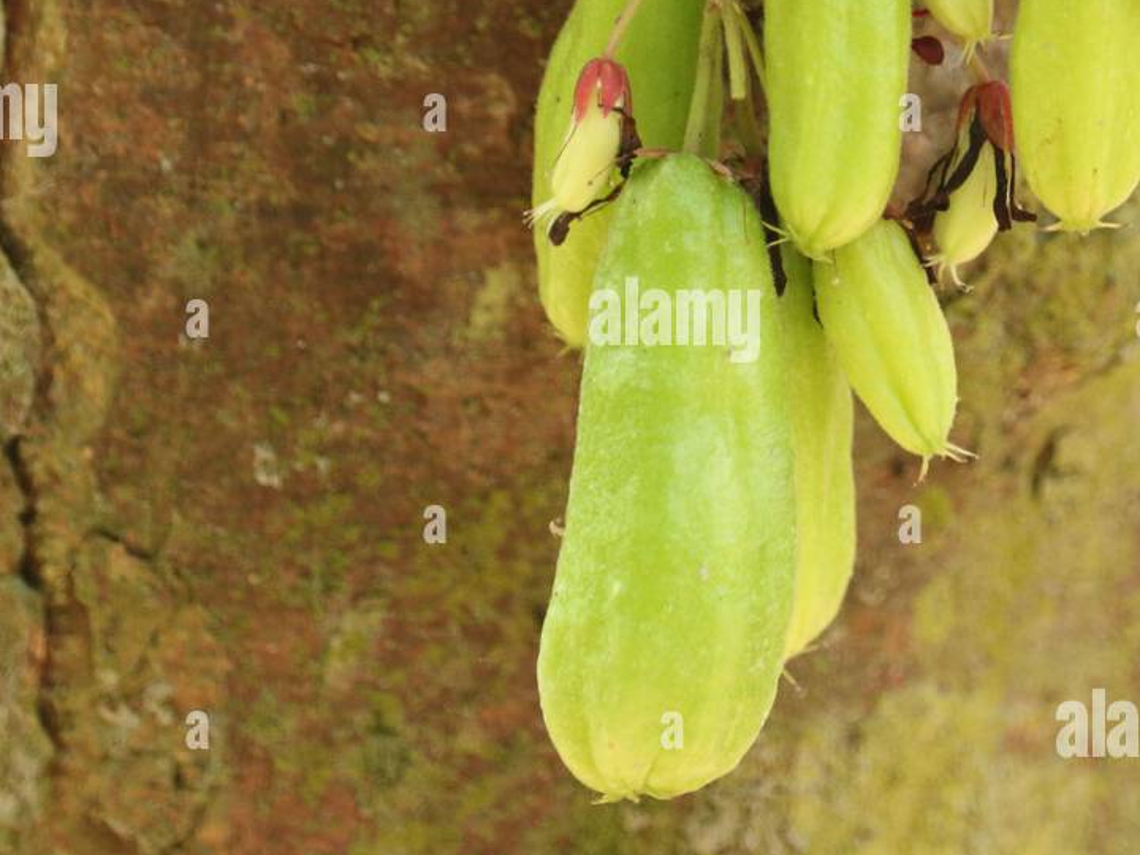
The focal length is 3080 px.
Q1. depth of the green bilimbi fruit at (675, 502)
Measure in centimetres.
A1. The depth is 30.5 centimetres.

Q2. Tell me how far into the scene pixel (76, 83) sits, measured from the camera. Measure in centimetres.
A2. The depth is 36.4 centimetres.

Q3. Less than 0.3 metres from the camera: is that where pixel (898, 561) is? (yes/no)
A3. No

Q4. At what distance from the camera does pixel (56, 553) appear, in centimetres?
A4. 38.1 centimetres.

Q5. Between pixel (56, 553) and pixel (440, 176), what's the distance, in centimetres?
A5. It comes to 6.9 centimetres.

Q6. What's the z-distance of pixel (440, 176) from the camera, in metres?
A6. Roughly 0.364 metres.

